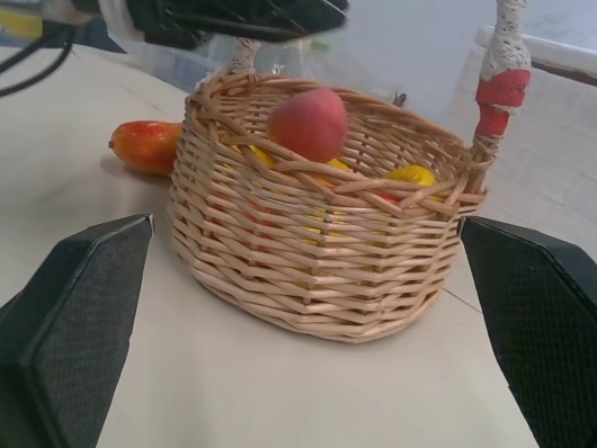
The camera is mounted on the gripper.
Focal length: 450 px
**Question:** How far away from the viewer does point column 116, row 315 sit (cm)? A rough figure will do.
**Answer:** approx. 8 cm

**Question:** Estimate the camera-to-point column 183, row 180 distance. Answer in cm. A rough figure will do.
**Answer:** approx. 26 cm

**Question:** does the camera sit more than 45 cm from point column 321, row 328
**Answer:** no

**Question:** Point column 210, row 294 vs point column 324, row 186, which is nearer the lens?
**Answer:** point column 324, row 186

